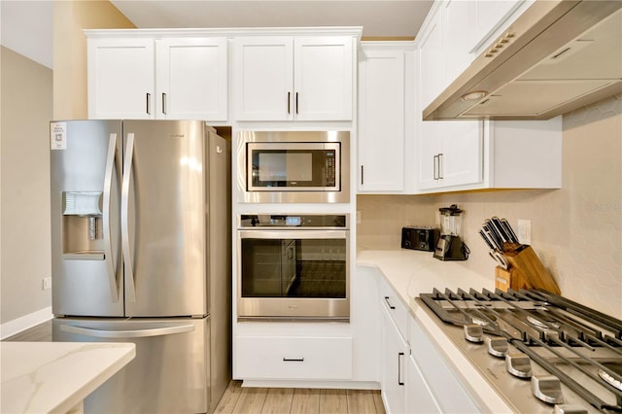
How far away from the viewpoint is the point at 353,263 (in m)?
2.05

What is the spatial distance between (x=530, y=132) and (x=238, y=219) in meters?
1.63

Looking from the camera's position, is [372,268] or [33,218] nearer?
[372,268]

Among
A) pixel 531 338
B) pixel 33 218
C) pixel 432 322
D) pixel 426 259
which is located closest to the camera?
pixel 531 338

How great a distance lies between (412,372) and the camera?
1284 millimetres

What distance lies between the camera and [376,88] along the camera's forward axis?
2.20 metres

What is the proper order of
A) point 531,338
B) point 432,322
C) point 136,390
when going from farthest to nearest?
point 136,390, point 432,322, point 531,338

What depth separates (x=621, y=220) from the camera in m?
1.04

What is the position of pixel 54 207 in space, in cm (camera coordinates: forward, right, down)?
(181, -148, 0)

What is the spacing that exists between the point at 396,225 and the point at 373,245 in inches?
9.9

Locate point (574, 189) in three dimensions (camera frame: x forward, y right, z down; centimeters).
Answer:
(123, 104, -7)

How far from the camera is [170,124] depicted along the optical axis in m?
1.77

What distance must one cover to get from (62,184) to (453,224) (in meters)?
2.52

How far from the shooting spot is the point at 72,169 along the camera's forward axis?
179 cm

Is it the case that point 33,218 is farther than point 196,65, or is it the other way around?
point 33,218

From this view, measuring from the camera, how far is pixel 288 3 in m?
2.29

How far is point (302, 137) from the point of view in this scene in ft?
6.72

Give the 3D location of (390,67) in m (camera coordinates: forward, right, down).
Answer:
(2.20, 0.56, -0.98)

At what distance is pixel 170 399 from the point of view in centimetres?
179

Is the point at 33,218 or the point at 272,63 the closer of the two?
the point at 272,63

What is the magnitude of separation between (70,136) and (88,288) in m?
0.87

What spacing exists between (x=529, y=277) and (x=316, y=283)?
1.16 metres

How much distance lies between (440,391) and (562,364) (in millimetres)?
345
